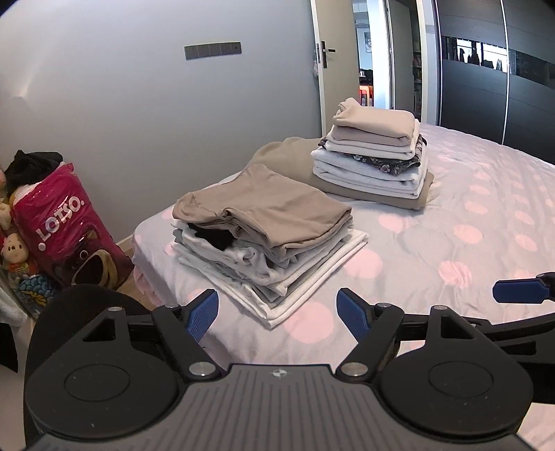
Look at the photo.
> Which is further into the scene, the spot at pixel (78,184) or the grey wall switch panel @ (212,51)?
The grey wall switch panel @ (212,51).
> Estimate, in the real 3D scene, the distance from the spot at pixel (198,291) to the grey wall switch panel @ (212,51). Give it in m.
1.61 meters.
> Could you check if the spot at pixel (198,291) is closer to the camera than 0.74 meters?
Yes.
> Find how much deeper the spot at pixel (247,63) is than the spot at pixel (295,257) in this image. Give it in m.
1.21 meters.
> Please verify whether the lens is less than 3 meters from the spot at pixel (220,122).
Yes.
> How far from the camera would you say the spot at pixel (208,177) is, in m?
1.70 meters.
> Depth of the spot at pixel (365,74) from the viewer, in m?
3.28 meters.
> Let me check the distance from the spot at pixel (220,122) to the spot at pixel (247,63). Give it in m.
0.49 meters.
